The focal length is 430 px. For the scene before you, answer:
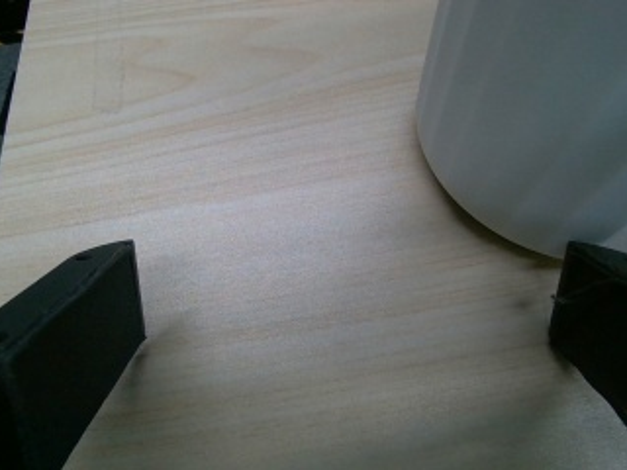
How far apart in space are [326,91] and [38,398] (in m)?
0.11

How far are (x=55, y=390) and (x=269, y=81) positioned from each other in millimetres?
108

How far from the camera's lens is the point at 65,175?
0.12m

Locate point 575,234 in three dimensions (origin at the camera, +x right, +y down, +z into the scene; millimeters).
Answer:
(53, 0, 86)

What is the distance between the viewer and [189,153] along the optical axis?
0.414 ft

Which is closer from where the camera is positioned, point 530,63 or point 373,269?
point 530,63

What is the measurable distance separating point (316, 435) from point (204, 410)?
0.03 meters

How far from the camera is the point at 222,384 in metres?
0.10

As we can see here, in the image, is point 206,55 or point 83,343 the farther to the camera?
point 206,55

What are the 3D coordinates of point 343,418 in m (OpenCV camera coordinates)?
(0.007, 0.040, 0.093)

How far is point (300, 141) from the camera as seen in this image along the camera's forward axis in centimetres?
12.7

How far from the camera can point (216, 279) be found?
0.11 metres

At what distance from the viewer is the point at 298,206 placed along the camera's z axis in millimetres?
117

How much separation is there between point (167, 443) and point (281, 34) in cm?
13.0

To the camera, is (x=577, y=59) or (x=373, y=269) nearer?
(x=577, y=59)

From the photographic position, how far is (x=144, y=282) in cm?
10.9

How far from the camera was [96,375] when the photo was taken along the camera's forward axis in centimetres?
7.3
